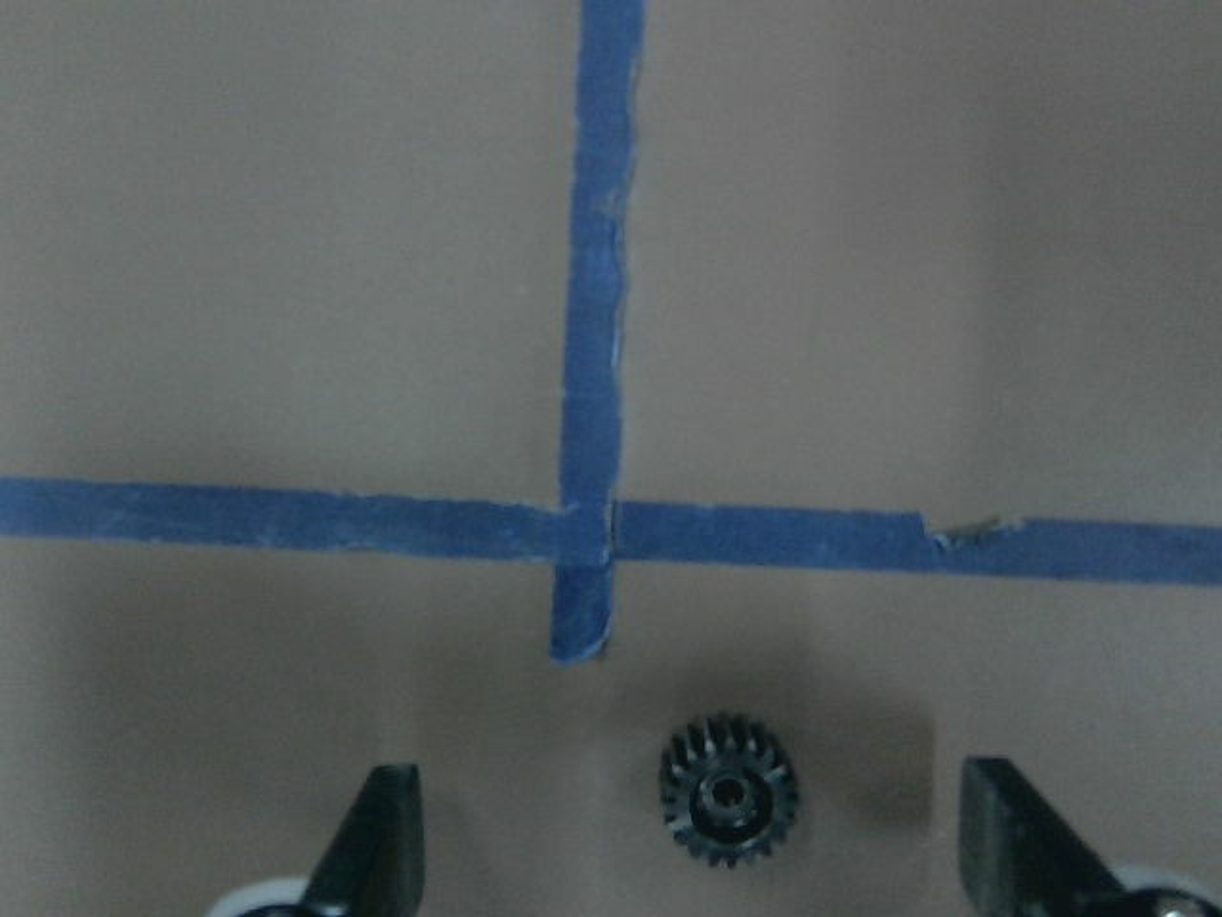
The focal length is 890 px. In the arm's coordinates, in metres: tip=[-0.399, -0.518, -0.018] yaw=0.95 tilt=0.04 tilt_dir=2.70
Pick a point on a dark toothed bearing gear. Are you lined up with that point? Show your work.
Dark toothed bearing gear: at (730, 791)
Spot straight below the gripper: (684, 779)
Gap right in the picture ≈ 0.006 m
Gap up in the picture ≈ 0.004 m
Picture right, in the arm's axes = (cos(yaw), sin(yaw)) = (cos(0.95), sin(0.95)) = (0.582, 0.813)
Picture up, in the arm's axes = (-sin(yaw), cos(yaw)) = (-0.813, 0.582)
Move = gap right × picture right + gap up × picture up = 0.006 × (0.582, 0.813) + 0.004 × (-0.813, 0.582) = (0.000, 0.007) m
Target = tip + move = (-0.399, -0.518) + (0.000, 0.007) = (-0.399, -0.511) m
Length of the move = √(0.000² + 0.007²) = 0.007 m
Lined up (within 0.02 m)? 0.007 < 0.02, so yes
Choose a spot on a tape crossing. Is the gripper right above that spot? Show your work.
Tape crossing: at (589, 526)
Spot straight below the gripper: (684, 779)
Gap right in the picture ≈ -0.016 m
Gap up in the picture ≈ 0.049 m
Picture right, in the arm's axes = (cos(yaw), sin(yaw)) = (cos(0.95), sin(0.95)) = (0.582, 0.813)
Picture up, in the arm's axes = (-sin(yaw), cos(yaw)) = (-0.813, 0.582)
Move = gap right × picture right + gap up × picture up = -0.016 × (0.582, 0.813) + 0.049 × (-0.813, 0.582) = (-0.049, 0.016) m
Target = tip + move = (-0.399, -0.518) + (-0.049, 0.016) = (-0.448, -0.502) m
Length of the move = √((-0.049)² + 0.016²) = 0.052 m
Lined up (within 0.02 m)? 0.052 ≥ 0.02, so no
